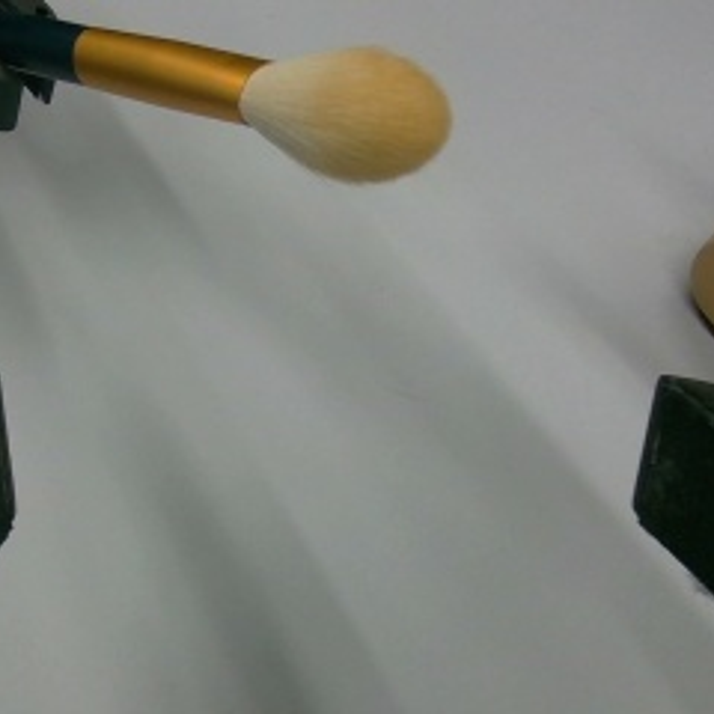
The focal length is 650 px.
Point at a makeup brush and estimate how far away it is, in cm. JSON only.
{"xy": [349, 108], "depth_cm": 10.9}
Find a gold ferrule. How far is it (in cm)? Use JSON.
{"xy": [177, 75], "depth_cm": 12.8}
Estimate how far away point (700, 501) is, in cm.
7.7
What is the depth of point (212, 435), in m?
0.18
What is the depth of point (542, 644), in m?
0.15
